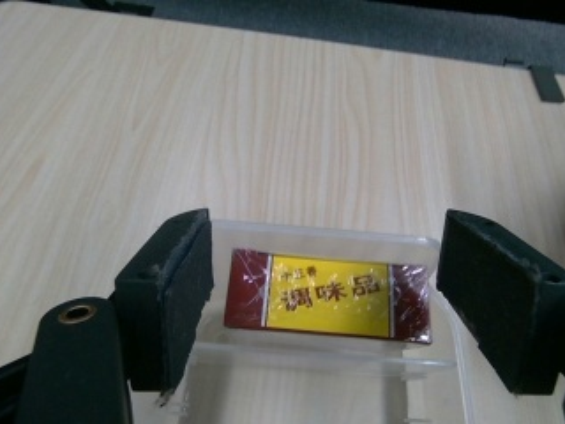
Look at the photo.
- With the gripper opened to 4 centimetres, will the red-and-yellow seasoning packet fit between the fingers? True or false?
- true
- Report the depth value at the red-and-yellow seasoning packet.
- 9.3 centimetres
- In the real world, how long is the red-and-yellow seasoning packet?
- 4.9 centimetres
